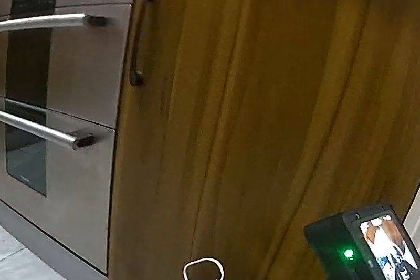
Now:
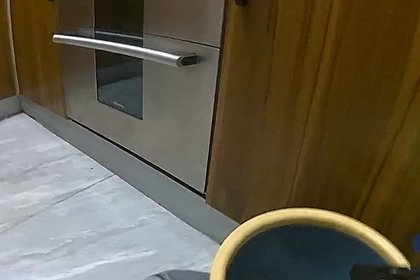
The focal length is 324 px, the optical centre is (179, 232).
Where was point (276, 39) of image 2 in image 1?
[168, 120]
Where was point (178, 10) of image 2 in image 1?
[78, 87]
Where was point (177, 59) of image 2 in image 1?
[73, 141]
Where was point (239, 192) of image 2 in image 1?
[139, 270]
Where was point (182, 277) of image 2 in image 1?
out of view
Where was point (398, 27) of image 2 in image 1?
[295, 102]
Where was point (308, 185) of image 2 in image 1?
[205, 267]
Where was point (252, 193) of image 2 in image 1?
[151, 273]
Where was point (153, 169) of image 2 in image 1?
[60, 245]
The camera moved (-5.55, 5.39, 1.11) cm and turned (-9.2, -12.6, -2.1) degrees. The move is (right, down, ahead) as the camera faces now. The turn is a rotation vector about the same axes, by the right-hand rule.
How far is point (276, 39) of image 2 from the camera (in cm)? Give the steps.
Match in image 1: (168, 120)
Lens distortion: too large to triangulate
Depth ≈ 40.0 cm
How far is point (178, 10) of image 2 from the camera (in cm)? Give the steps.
Match in image 1: (78, 87)
Lens distortion: too large to triangulate
Depth ≈ 48.4 cm
